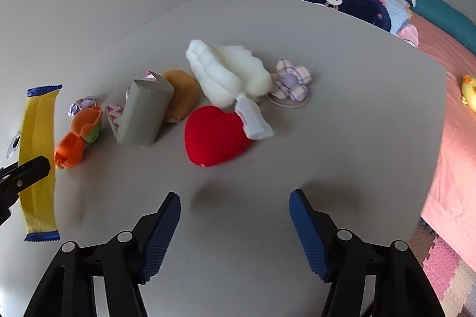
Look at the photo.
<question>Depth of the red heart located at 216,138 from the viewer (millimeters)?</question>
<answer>about 133 millimeters</answer>
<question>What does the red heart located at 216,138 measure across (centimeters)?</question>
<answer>about 4.0 centimeters</answer>
